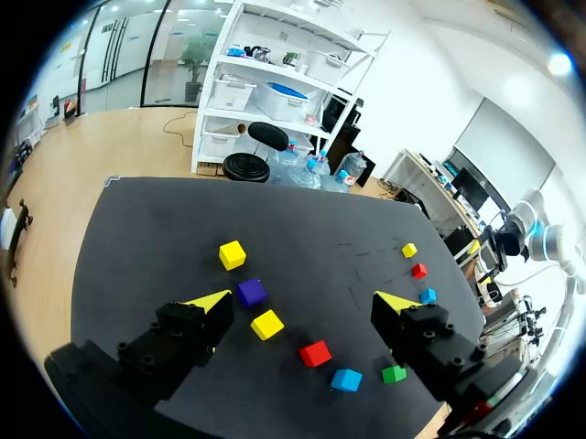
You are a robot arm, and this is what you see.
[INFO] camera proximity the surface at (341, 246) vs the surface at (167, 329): The surface at (167, 329)
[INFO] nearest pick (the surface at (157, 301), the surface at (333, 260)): The surface at (157, 301)
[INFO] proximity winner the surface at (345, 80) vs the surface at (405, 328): The surface at (405, 328)
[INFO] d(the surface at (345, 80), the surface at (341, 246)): 2.17m
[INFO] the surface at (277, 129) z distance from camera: 1.14m
